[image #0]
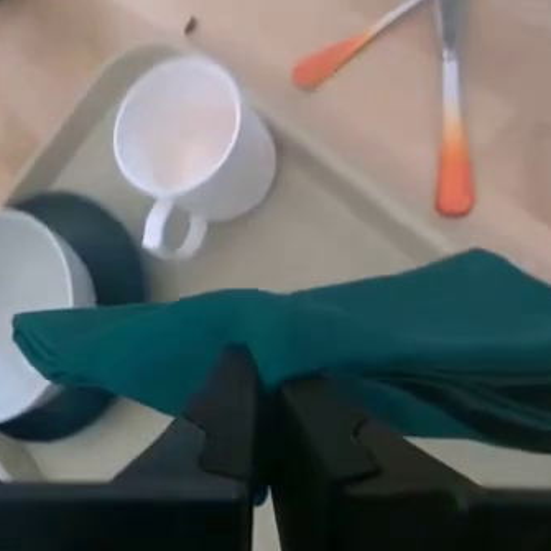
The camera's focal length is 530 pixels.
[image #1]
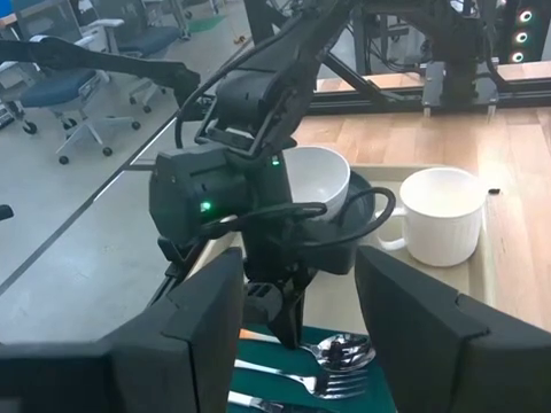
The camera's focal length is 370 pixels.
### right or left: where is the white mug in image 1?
right

